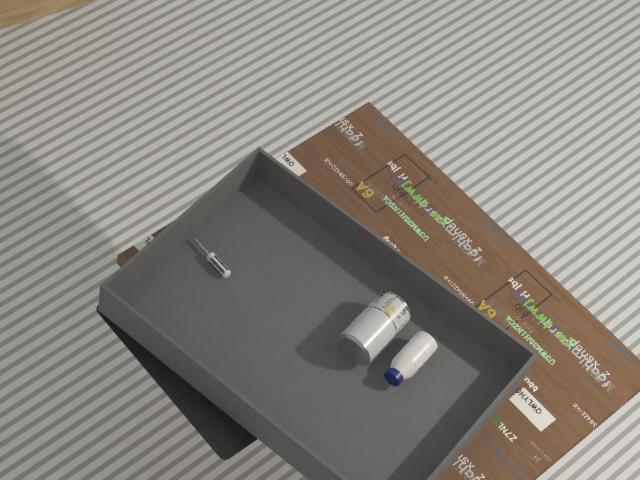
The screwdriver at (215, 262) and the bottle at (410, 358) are thirty-seven centimetres apart.
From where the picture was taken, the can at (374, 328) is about two hundred forty centimetres away.
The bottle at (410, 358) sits two hundred forty centimetres from the camera.
